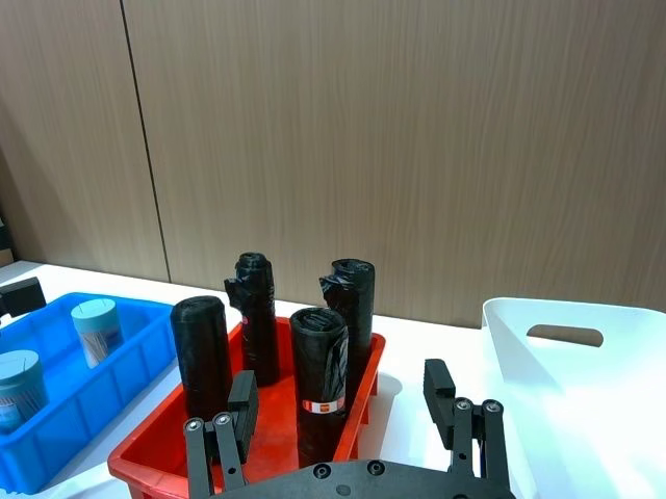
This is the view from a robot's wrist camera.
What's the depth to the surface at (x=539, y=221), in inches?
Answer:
Roughly 20.6 in
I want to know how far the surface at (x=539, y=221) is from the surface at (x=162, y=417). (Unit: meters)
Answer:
Roughly 0.482 m
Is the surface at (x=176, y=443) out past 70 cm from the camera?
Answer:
No
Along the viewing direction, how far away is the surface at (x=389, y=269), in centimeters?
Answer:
Roughly 61.4 cm
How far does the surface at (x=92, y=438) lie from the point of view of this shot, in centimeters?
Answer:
Roughly 41.3 cm
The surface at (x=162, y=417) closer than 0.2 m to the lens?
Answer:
No
